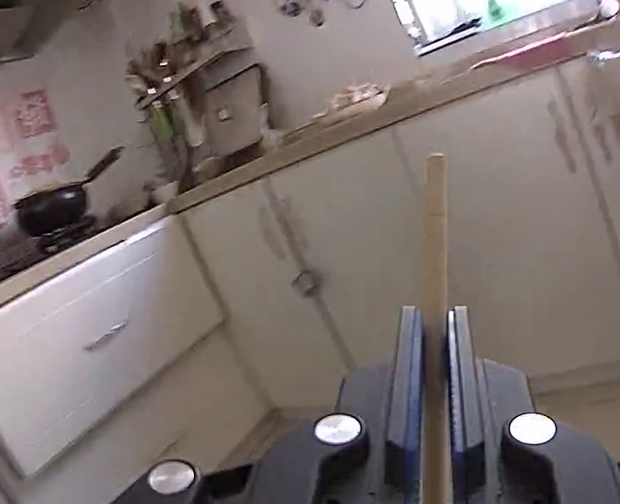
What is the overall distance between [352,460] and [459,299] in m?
1.141

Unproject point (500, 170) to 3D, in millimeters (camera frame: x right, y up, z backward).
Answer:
(378, 162, -1008)

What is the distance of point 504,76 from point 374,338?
0.717 m

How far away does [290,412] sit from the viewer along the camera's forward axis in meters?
1.614

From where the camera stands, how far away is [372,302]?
129.3cm

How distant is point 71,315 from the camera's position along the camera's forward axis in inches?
45.36

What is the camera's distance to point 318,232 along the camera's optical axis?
129.1 centimetres

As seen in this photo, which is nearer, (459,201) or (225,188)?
(459,201)

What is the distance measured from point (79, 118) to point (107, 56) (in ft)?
0.996

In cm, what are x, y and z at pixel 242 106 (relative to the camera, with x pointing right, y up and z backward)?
(-24.2, 48.1, -176.1)

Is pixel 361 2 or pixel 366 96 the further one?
pixel 361 2

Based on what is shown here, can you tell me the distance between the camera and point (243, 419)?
1562 mm

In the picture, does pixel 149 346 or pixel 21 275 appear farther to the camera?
pixel 149 346

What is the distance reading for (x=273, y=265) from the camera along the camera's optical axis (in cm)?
140.0

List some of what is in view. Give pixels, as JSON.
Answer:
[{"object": "wooden chopstick", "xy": [433, 275]}]

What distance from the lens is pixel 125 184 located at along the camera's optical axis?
6.454ft

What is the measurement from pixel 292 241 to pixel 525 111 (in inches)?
25.66

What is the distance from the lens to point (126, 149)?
199.3cm
